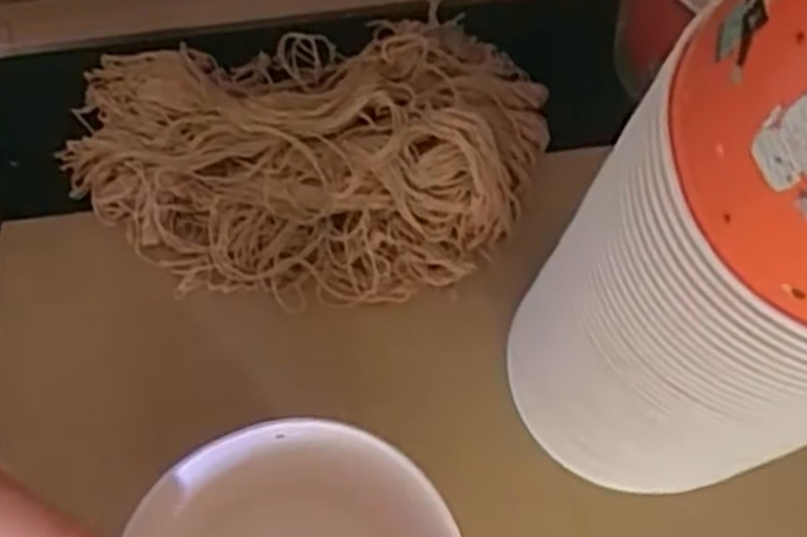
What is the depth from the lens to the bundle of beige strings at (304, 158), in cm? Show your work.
Edge pixels: (71, 195), (549, 136)
Real size across the line of sight ~ 31.8 cm
Size in pixels = sqrt((549 - 71)**2 + (195 - 136)**2) = 482 px
Focal length ~ 960 px
Depth = focal length * real size / size in pixels = 960 * 31.8 / 482 = 63.3 cm
